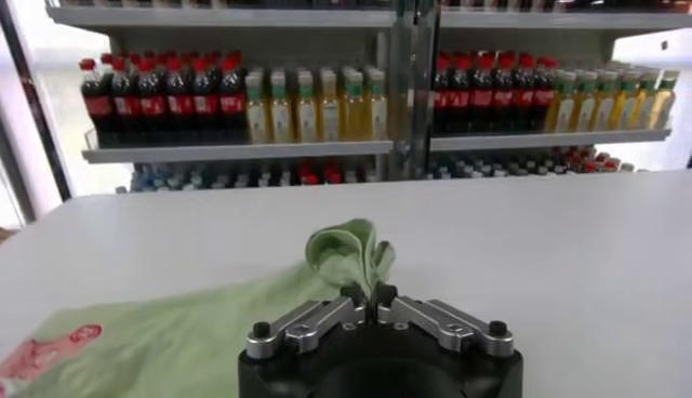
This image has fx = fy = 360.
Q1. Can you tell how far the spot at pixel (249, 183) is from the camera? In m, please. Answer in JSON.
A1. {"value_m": 1.212}

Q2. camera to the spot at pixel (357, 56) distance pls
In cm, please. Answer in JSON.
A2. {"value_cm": 132.9}

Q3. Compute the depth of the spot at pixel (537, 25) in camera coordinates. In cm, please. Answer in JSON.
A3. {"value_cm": 104.1}

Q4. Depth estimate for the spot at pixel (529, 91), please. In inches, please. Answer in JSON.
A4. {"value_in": 43.9}

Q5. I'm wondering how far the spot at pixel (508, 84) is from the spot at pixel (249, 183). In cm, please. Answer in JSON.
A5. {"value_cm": 89.2}

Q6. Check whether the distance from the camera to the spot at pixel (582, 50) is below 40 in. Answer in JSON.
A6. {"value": false}

